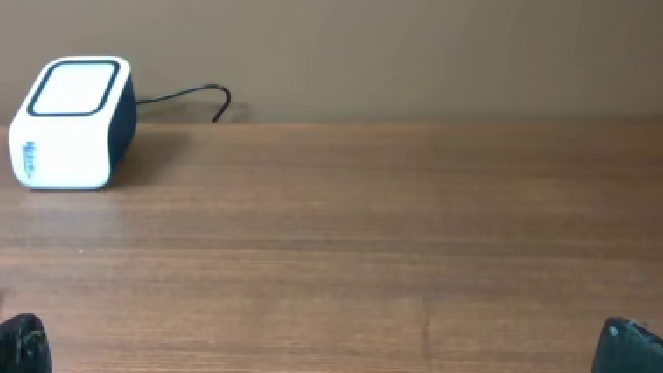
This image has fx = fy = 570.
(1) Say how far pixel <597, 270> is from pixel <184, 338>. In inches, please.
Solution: Looks like 11.0 inches.
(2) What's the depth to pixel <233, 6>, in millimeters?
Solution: 575 millimeters, roughly.
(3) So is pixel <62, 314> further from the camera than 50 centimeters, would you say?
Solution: no
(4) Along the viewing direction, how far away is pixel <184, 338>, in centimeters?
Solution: The camera is 35.0 centimeters from pixel <184, 338>.
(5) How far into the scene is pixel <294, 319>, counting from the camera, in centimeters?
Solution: Roughly 36.2 centimeters from the viewpoint.
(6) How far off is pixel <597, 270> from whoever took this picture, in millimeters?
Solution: Close to 400 millimeters.
